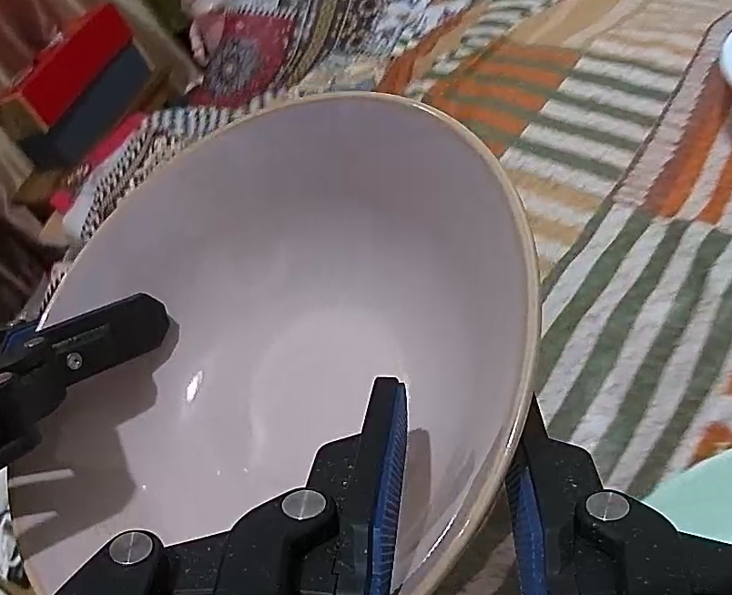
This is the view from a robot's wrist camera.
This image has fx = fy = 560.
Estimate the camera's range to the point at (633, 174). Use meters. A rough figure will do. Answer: It's 0.28m away.
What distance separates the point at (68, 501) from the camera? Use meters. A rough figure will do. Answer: The point at (68, 501) sits about 0.14m away.
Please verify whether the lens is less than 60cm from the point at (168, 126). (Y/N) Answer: N
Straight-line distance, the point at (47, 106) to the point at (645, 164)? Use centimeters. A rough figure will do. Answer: About 91cm, straight-line.
